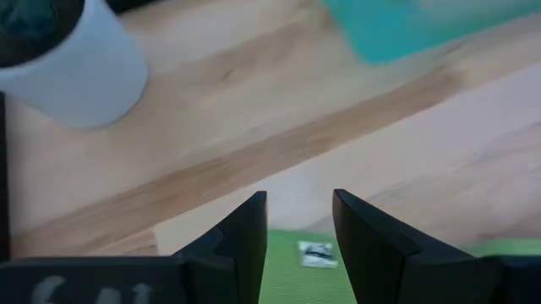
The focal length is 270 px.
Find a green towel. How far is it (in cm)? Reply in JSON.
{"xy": [291, 259], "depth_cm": 17.1}
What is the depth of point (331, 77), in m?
0.22
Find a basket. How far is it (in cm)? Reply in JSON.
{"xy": [423, 30], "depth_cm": 22.4}
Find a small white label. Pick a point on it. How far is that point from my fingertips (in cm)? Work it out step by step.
Where the fingertips would meet: pixel (298, 202), depth ≈ 11.0 cm
Small white label: pixel (314, 252), depth ≈ 17.2 cm
Ahead = object depth - fingertip depth = 17.2 - 11.0 = 6.2 cm
Right of the fingertips ≈ 1.6 cm
Down from the fingertips ≈ 4.2 cm
Total distance = √(ahead² + right² + down²) = √(6.2² + 1.6² + 4.2²) = 7.7 cm
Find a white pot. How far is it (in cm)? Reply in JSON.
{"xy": [80, 72], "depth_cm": 17.8}
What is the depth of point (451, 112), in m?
0.20
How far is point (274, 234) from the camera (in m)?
0.18
